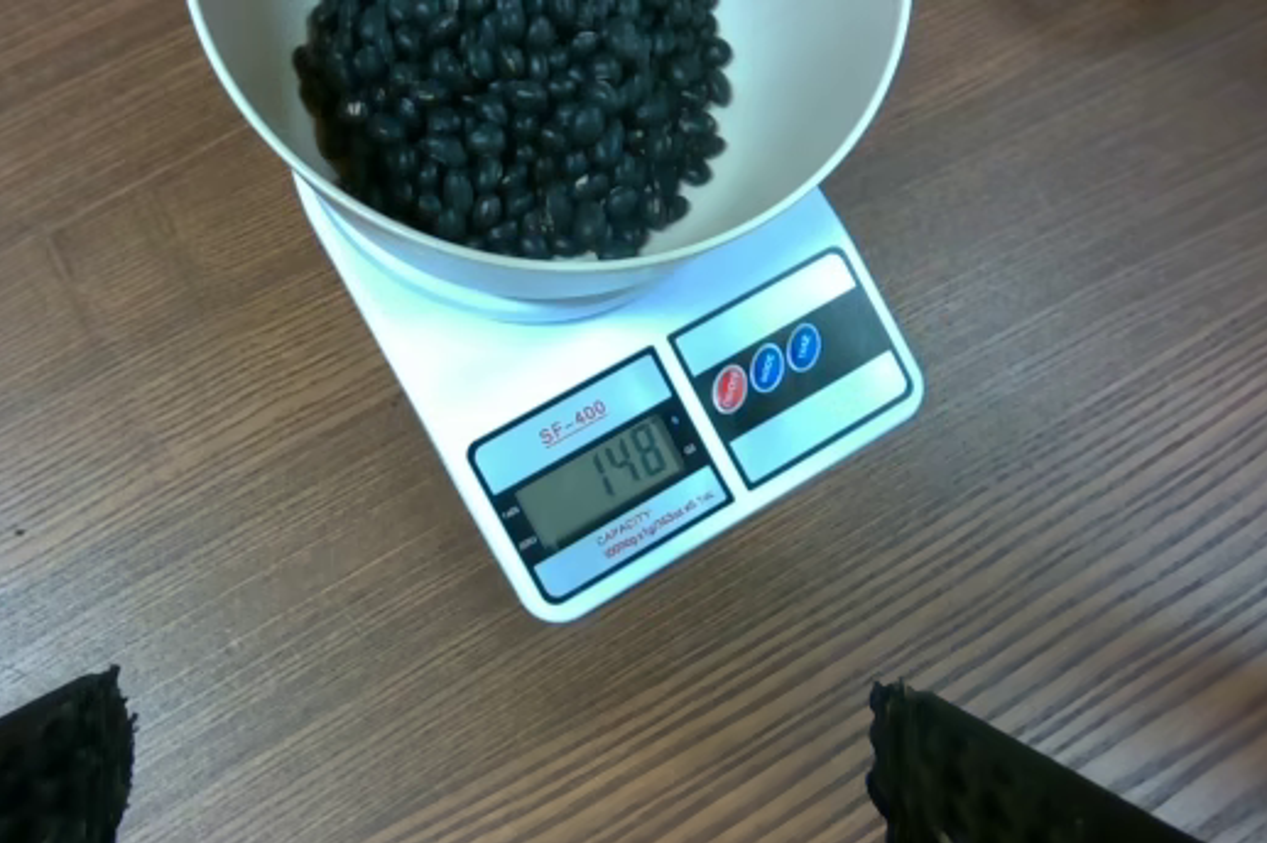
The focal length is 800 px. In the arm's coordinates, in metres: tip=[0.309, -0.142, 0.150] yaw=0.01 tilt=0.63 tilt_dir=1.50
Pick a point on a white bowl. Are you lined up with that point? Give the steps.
White bowl: pixel (819, 47)
Going straight down, the gripper lands at: (488, 633)
Gap right in the picture ≈ 0.084 m
Gap up in the picture ≈ 0.157 m
Picture right, in the arm's axes = (cos(yaw), sin(yaw)) = (cos(0.01), sin(0.01)) = (1.000, 0.010)
Picture up, in the arm's axes = (-sin(yaw), cos(yaw)) = (-0.010, 1.000)
Move = gap right × picture right + gap up × picture up = 0.084 × (1.000, 0.010) + 0.157 × (-0.010, 1.000) = (0.082, 0.158) m
Goal = tip + move = (0.309, -0.142) + (0.082, 0.158) = (0.391, 0.016) m
Length of the move = √(0.082² + 0.158²) = 0.178 m
Lined up (within 0.02 m)? 0.178 ≥ 0.02, so no
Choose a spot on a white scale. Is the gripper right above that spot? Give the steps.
White scale: pixel (628, 420)
Going straight down, the gripper lands at: (488, 633)
Gap right in the picture ≈ 0.042 m
Gap up in the picture ≈ 0.067 m
Picture right, in the arm's axes = (cos(yaw), sin(yaw)) = (cos(0.01), sin(0.01)) = (1.000, 0.010)
Picture up, in the arm's axes = (-sin(yaw), cos(yaw)) = (-0.010, 1.000)
Move = gap right × picture right + gap up × picture up = 0.042 × (1.000, 0.010) + 0.067 × (-0.010, 1.000) = (0.041, 0.067) m
Goal = tip + move = (0.309, -0.142) + (0.041, 0.067) = (0.350, -0.075) m
Length of the move = √(0.041² + 0.067²) = 0.079 m
Lined up (within 0.02 m)? 0.079 ≥ 0.02, so no
